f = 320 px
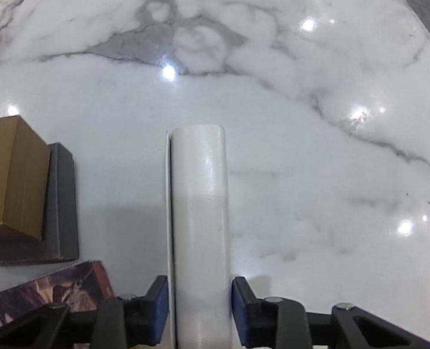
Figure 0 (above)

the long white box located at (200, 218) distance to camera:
5.4 in
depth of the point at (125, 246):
7.9 in
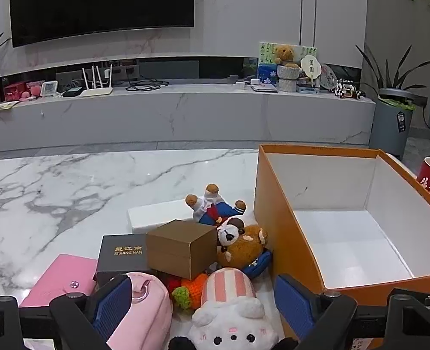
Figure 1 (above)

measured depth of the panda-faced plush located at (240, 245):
14.0 in
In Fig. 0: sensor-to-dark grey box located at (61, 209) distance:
7.1 in
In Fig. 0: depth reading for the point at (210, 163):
5.7 in
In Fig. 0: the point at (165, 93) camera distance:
9.2 in
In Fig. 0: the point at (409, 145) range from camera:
9.1 in
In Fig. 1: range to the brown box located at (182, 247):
12.4 in
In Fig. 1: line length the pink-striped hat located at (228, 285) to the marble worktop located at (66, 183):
17.9 in
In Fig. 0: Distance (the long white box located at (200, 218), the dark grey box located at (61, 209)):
3.7 in
